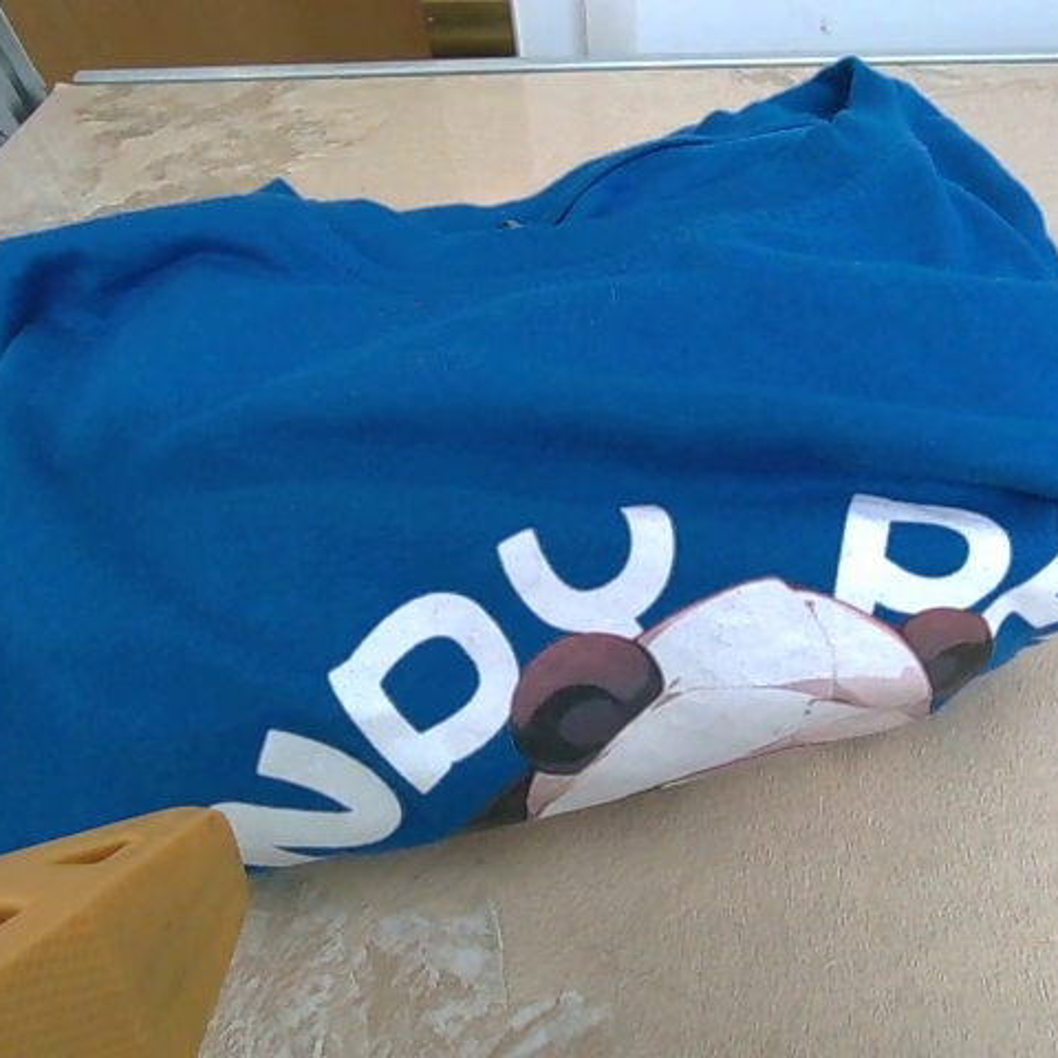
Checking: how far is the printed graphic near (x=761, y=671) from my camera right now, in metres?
about 0.144 m
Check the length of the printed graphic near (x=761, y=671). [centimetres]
about 8.0 cm
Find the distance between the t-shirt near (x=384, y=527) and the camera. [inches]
about 5.8 in
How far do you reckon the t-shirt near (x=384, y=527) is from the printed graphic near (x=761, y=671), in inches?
about 2.7 in
